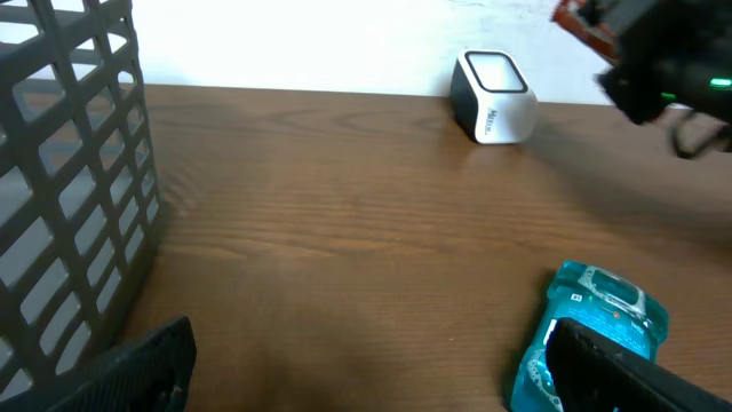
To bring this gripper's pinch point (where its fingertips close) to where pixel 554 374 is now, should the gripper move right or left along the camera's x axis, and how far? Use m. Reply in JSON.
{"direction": "right", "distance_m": 0.047}

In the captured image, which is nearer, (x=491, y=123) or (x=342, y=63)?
(x=491, y=123)

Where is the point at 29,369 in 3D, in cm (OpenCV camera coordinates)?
(-13.1, 6.2, 14.1)

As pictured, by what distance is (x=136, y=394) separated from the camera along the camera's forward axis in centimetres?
7.8

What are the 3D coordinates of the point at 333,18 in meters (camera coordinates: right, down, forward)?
(-0.049, -0.260, 0.512)

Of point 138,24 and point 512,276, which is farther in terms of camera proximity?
point 138,24

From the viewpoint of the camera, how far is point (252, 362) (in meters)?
0.233

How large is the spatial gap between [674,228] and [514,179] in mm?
171

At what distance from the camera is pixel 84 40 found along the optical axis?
0.158 meters

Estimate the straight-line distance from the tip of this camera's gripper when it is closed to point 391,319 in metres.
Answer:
0.180

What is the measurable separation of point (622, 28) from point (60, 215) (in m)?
0.381

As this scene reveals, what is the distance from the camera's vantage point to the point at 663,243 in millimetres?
371

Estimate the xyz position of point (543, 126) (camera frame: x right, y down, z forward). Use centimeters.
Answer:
(26.4, -12.1, 55.7)

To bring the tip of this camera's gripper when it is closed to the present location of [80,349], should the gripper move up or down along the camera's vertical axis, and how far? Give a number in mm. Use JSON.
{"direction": "down", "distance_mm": 37}

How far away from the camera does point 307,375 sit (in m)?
0.229

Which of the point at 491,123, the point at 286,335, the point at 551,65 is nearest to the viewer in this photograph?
the point at 286,335

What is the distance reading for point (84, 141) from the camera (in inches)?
6.43

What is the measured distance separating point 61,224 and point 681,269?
0.463 metres

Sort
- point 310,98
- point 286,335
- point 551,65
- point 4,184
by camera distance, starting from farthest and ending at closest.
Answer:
1. point 551,65
2. point 310,98
3. point 286,335
4. point 4,184

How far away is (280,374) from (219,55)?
18.14 inches

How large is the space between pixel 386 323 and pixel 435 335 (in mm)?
36

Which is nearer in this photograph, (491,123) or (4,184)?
(4,184)

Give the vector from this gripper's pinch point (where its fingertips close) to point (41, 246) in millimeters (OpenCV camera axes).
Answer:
(-130, -18, 52)

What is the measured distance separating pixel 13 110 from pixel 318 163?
0.301 metres

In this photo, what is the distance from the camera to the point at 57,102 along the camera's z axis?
0.143 meters

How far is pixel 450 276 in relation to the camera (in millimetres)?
307

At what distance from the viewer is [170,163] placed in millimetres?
388
